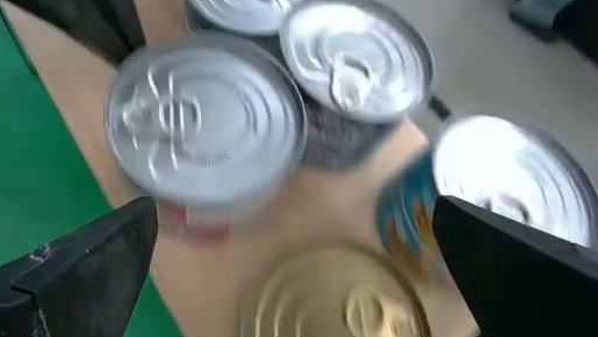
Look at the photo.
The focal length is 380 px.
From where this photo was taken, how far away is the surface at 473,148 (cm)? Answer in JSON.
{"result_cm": 19.3}
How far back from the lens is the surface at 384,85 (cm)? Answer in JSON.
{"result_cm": 19.7}
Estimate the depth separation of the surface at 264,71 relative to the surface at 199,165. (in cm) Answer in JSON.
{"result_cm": 2.6}
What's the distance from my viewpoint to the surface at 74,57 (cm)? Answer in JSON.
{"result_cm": 22.6}
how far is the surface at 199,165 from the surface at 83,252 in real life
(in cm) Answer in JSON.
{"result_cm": 8.7}
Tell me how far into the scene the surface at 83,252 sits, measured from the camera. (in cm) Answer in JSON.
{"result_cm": 6.8}
